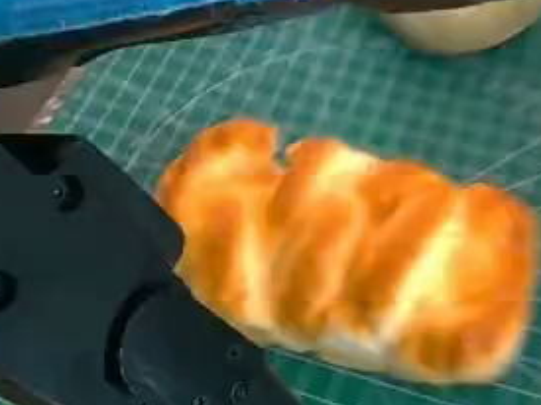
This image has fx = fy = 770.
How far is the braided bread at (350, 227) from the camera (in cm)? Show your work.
Physical size: about 5.6 cm
Edges: (317, 356), (369, 154)
Size in pixels = sqrt((369 - 317)^2 + (356 - 154)^2) = 209 px
Depth = focal length * physical size / size in pixels = 770 * 5.6 / 209 = 20.6 cm
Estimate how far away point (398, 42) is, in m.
0.292
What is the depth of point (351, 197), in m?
0.203
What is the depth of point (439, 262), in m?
0.191
